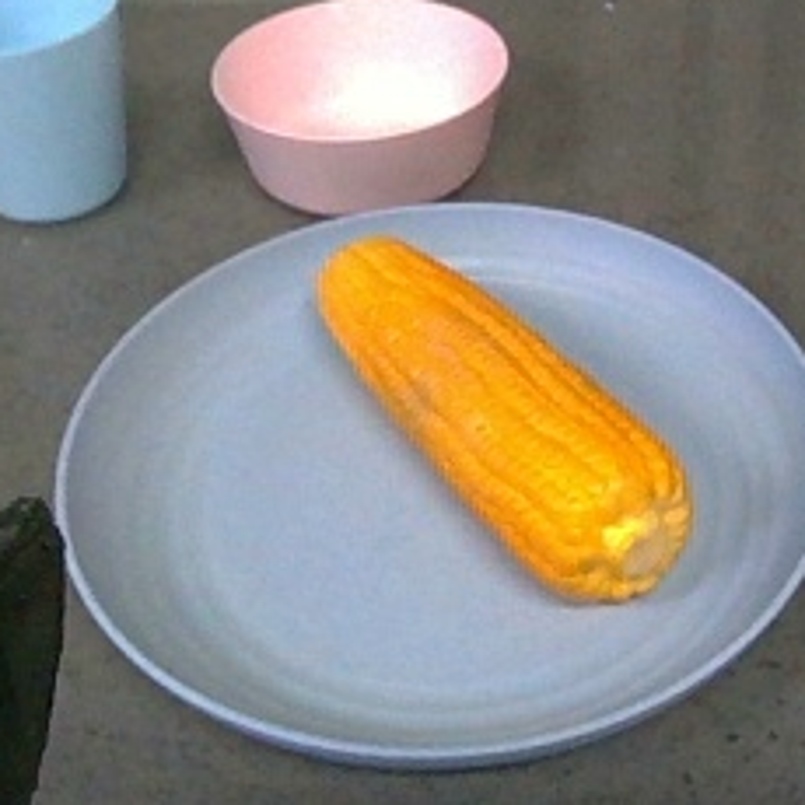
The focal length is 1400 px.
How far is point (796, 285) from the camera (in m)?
0.514
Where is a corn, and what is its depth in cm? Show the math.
Location: (498, 411)
Edge pixels: (441, 473), (562, 352)
Size in the image = sqrt((562 - 441)^2 + (473 - 352)^2) = 171 px
Actual size ≈ 4.9 cm
Distance from the camera = focal length * actual size / size in the image = 1400 * 4.9 / 171 = 40.1 cm
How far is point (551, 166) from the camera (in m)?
0.588
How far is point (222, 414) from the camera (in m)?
0.443
